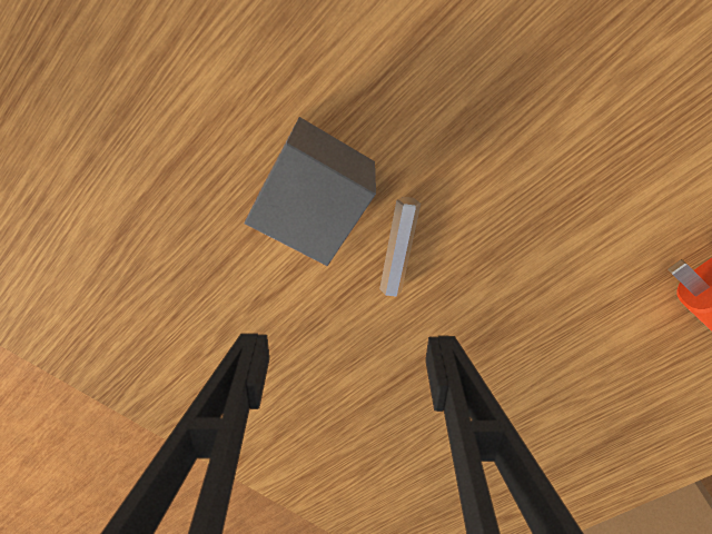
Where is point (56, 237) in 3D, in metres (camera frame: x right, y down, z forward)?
(-0.127, -0.012, 0.202)

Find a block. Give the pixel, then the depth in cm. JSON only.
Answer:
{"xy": [314, 193], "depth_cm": 15.4}

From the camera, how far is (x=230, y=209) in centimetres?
19.4

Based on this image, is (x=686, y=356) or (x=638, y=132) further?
(x=686, y=356)

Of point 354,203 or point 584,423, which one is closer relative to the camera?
point 354,203

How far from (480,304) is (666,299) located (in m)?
0.082

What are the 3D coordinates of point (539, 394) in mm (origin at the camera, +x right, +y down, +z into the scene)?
(94, 65, 245)

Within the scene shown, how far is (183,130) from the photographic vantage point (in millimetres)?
177

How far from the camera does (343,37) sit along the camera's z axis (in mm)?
160

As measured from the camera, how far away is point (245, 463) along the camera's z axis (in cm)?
27.9

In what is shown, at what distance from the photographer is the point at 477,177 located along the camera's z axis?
0.184m

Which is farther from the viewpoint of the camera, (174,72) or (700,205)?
(700,205)

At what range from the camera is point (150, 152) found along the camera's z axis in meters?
0.182

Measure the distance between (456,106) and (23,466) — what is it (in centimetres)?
169.7

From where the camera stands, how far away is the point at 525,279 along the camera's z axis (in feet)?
0.683

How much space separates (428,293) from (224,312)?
94 mm

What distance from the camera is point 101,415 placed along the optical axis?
1.264 meters

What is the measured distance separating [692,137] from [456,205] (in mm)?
87
